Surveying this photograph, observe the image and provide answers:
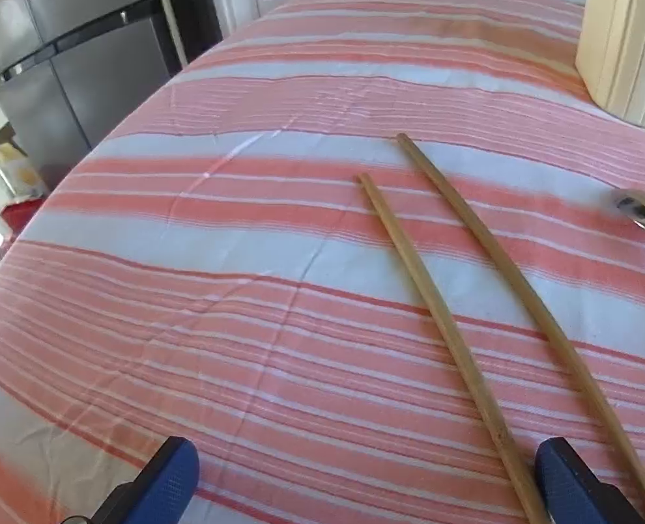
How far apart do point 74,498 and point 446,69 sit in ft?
1.089

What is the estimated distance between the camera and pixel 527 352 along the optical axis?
0.118 metres

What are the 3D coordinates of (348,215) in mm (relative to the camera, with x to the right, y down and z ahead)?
(11, -20, 172)

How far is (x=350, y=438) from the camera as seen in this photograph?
10.9 centimetres

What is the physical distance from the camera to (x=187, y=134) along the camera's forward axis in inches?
9.86

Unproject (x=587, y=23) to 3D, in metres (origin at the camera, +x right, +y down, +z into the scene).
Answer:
(0.211, -0.216, 0.242)

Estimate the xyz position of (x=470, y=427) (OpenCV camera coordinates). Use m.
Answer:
(0.043, 0.048, 0.105)

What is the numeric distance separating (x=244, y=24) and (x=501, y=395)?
813mm

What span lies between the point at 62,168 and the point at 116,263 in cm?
133.5

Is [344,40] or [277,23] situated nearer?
[344,40]

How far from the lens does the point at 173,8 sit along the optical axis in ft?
2.161

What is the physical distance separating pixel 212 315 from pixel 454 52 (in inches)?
11.22

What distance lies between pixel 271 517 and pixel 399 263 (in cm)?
10.0

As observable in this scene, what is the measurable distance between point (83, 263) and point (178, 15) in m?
0.722

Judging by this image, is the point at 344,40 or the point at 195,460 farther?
the point at 344,40

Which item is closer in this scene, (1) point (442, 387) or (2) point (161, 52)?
(1) point (442, 387)

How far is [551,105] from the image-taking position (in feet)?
0.741

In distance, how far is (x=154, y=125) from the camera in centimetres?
27.4

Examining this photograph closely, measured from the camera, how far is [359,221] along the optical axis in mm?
169

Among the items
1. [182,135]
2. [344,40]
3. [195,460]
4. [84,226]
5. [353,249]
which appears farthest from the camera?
[344,40]

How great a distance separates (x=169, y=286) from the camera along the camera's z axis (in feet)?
0.530

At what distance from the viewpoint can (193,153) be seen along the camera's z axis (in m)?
0.231

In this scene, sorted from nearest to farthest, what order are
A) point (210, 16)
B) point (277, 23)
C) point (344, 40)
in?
1. point (344, 40)
2. point (277, 23)
3. point (210, 16)
